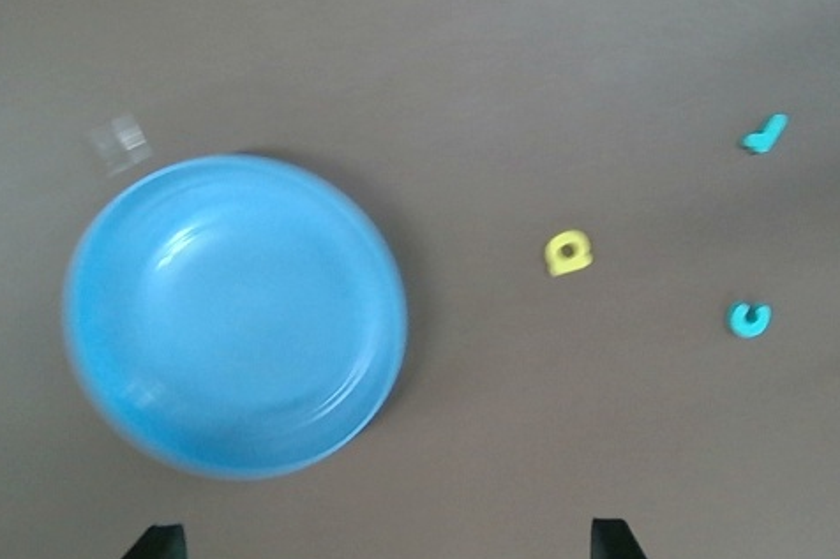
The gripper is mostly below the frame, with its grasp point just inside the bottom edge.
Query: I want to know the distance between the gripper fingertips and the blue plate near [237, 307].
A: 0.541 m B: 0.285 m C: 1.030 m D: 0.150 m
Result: B: 0.285 m
